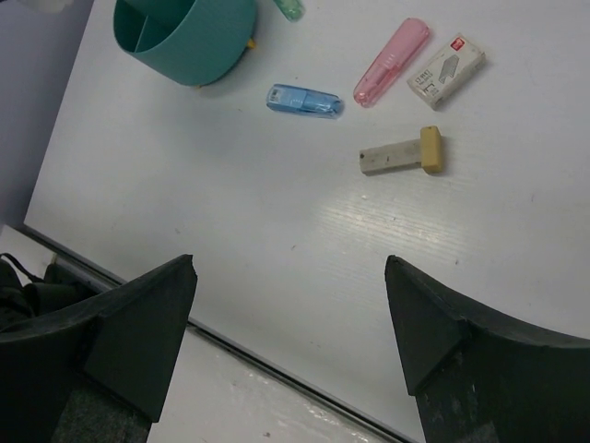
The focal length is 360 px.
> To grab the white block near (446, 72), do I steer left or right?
right
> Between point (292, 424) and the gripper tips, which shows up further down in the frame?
point (292, 424)
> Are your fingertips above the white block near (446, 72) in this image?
no
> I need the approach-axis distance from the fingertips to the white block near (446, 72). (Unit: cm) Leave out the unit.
19.4
